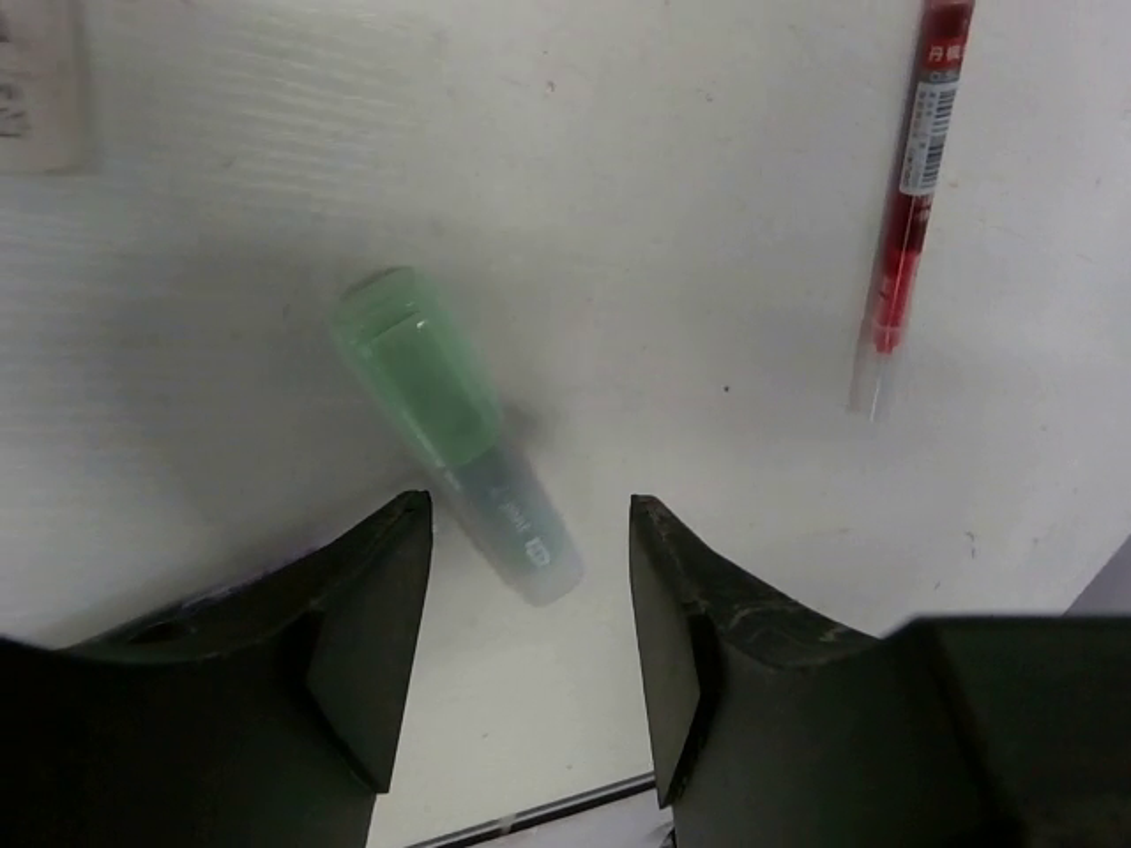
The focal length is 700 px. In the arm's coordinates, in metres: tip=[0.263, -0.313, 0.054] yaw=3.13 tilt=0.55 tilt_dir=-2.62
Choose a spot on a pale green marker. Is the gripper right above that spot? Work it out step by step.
Pale green marker: pixel (456, 433)
Where the gripper would land: (482, 447)
Gap right in the image ~ -0.006 m
Gap up in the image ~ 0.006 m
Image right, in the arm's axes = (cos(yaw), sin(yaw)) = (cos(3.13), sin(3.13)) = (-1.000, 0.012)
Image up, in the arm's axes = (-sin(yaw), cos(yaw)) = (-0.012, -1.000)
Move = gap right * image right + gap up * image up = -0.006 * (-1.000, 0.012) + 0.006 * (-0.012, -1.000) = (0.006, -0.006) m
New position = tip + move = (0.263, -0.313) + (0.006, -0.006) = (0.269, -0.319) m
Distance to move = sqrt(0.006**2 + (-0.006)**2) = 0.008 m
Lined up (within 0.02 m)? 0.008 < 0.02, so yes
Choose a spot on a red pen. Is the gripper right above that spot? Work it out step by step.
Red pen: pixel (905, 196)
Where the gripper would land: (482, 447)
Gap right in the image ~ 0.137 m
Gap up in the image ~ 0.040 m
Image right, in the arm's axes = (cos(yaw), sin(yaw)) = (cos(3.13), sin(3.13)) = (-1.000, 0.012)
Image up, in the arm's axes = (-sin(yaw), cos(yaw)) = (-0.012, -1.000)
Move = gap right * image right + gap up * image up = 0.137 * (-1.000, 0.012) + 0.040 * (-0.012, -1.000) = (-0.137, -0.038) m
New position = tip + move = (0.263, -0.313) + (-0.137, -0.038) = (0.126, -0.351) m
Distance to move = sqrt((-0.137)**2 + (-0.038)**2) = 0.142 m
Lined up (within 0.02 m)? 0.142 >= 0.02, so no
